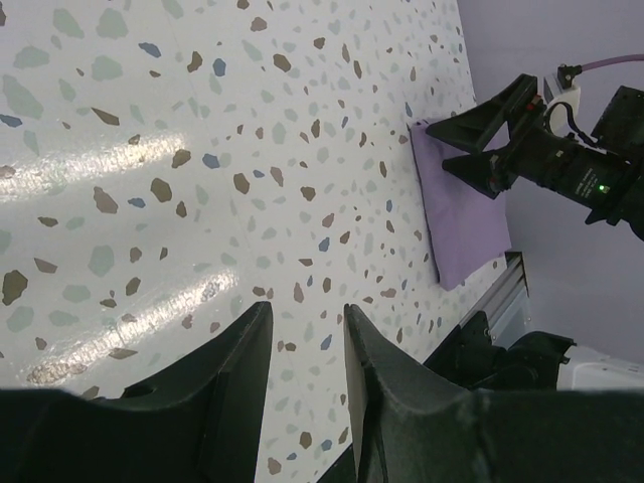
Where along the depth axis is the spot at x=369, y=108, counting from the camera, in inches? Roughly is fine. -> 18in
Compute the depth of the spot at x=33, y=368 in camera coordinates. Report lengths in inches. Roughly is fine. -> 9in
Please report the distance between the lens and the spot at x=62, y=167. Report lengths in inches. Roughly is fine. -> 10in
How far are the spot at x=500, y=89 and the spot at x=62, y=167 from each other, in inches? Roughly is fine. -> 26in
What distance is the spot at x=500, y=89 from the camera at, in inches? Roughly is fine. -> 26in
